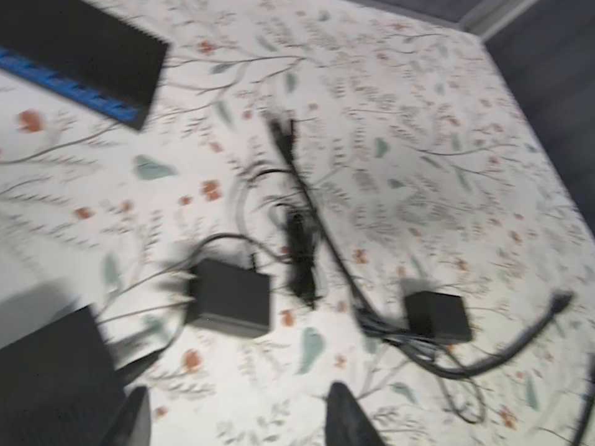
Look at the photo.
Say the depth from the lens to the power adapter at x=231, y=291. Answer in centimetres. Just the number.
25.3
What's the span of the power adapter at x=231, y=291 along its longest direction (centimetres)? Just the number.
5.2
